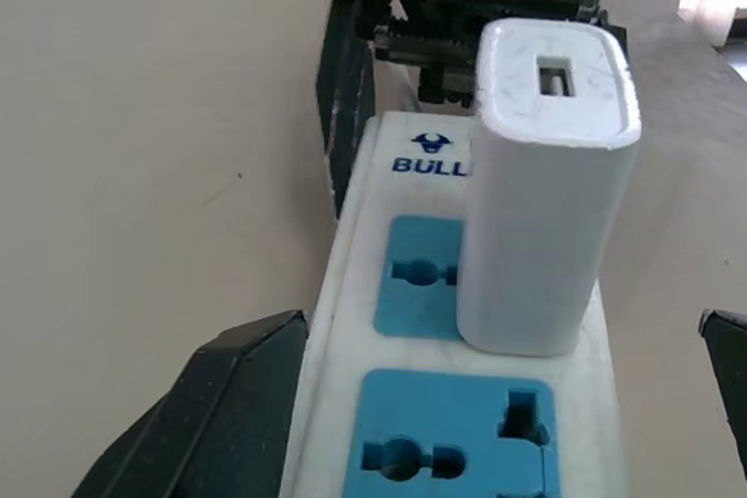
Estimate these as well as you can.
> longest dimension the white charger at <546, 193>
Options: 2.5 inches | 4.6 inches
2.5 inches
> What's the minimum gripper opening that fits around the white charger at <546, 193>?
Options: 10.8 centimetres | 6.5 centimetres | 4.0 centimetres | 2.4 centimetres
2.4 centimetres
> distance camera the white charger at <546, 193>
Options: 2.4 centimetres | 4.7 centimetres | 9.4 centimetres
9.4 centimetres
